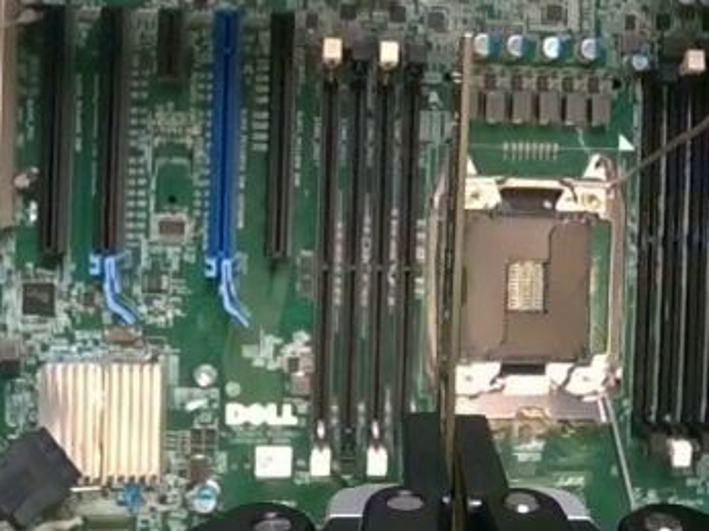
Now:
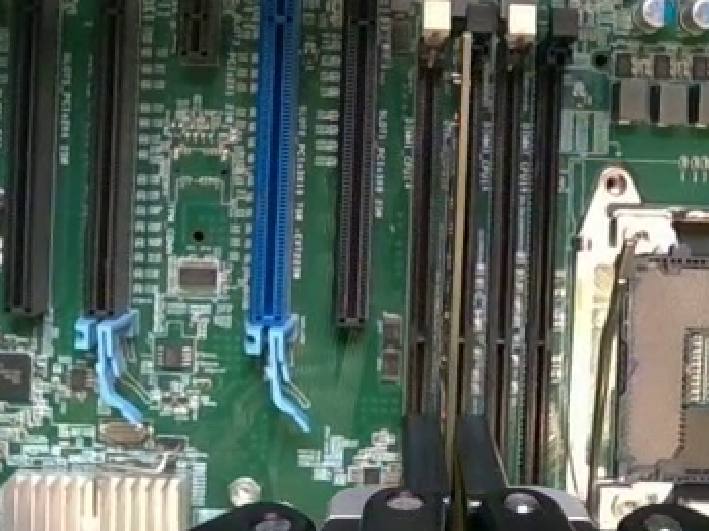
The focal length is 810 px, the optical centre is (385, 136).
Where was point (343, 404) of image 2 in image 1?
[273, 314]
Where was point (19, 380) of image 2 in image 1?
[47, 300]
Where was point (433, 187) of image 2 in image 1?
[333, 165]
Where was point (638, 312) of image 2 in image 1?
[474, 248]
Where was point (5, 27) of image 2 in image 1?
[35, 55]
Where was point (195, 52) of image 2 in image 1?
[169, 73]
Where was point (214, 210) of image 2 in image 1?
[182, 181]
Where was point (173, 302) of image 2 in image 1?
[154, 245]
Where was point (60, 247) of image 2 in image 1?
[75, 207]
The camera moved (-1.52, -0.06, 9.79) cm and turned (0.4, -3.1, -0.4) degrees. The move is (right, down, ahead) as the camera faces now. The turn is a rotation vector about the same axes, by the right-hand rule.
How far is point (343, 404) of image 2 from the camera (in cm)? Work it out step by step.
In image 1: (273, 314)
Lens distortion: small
Without the rotation = (273, 314) rotated by (-0.4, 3.1, 0.4) degrees = (316, 318)
Parallax in y = 318 − 404 = -86 px
Pixels from centre = 318 − 136 = 182 px
Depth = (focal length × move down − pixels from centre × move ahead) / parallax = (810 × (-0.06) − 182 × 9.79) / (-86) = (-48.6 − 1781.78) / (-86) = -1830.38 / (-86) = 21.3 cm
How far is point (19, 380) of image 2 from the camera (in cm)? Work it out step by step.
In image 1: (47, 300)
Lens distortion: small
Without the rotation = (47, 300) rotated by (-0.4, 3.1, 0.4) degrees = (96, 300)
Parallax in y = 300 − 380 = -80 px
Pixels from centre = 300 − 136 = 164 px
Depth = (focal length × move down − pixels from centre × move ahead) / parallax = (810 × (-0.06) − 164 × 9.79) / (-80) = (-48.6 − 1605.56) / (-80) = -1654.16 / (-80) = 20.7 cm
